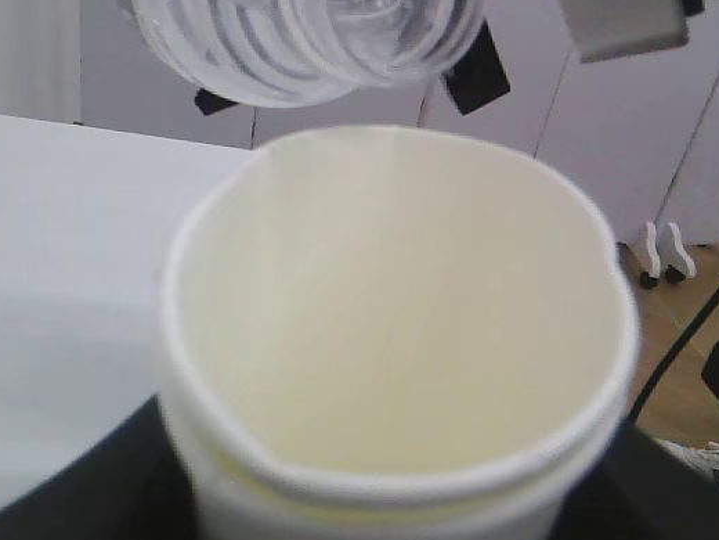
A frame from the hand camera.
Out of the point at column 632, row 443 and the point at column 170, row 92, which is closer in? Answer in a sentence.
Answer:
Out of the point at column 632, row 443 and the point at column 170, row 92, closest to the camera is the point at column 632, row 443.
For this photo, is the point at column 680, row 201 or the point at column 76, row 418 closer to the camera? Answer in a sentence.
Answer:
In this photo, of the point at column 680, row 201 and the point at column 76, row 418, the one closer to the camera is the point at column 76, row 418.
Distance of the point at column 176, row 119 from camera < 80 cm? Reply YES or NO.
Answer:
NO.
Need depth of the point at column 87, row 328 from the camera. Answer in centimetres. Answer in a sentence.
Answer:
Measured from the camera, the point at column 87, row 328 is 30.5 cm away.
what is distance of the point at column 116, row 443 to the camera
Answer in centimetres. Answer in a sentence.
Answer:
From the look of it, the point at column 116, row 443 is 9.0 cm from the camera.
